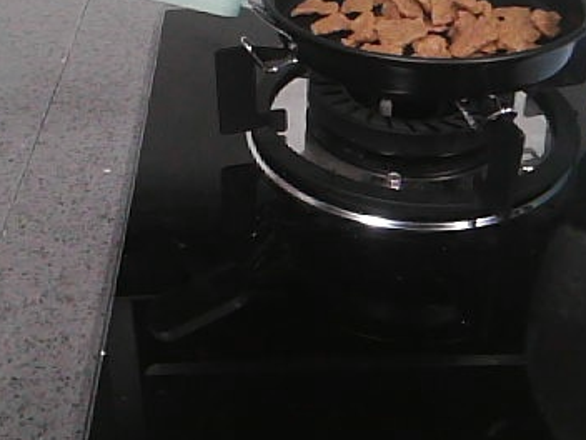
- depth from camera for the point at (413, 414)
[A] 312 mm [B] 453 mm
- [A] 312 mm
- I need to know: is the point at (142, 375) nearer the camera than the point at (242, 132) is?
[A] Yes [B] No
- [A] Yes
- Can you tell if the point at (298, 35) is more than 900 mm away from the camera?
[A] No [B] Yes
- [A] No
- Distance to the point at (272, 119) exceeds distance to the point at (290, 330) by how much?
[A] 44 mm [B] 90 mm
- [B] 90 mm
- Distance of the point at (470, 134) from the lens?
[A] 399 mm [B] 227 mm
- [A] 399 mm
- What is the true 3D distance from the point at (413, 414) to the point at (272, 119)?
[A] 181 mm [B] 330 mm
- [A] 181 mm
